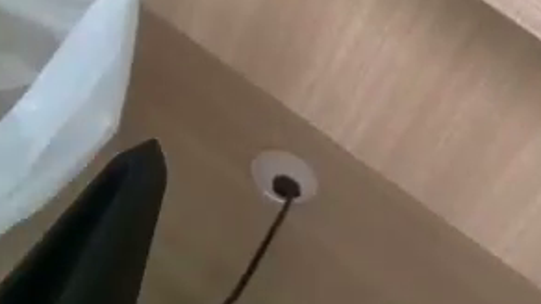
Question: Need depth of point (x=241, y=151) from the camera.
Answer: approx. 0.475 meters

Question: Point (x=390, y=232) is how far from the camera?
Answer: approx. 0.448 meters

Question: Is the gap between the camera and point (x=291, y=260) smaller than 0.54 meters?
Answer: yes

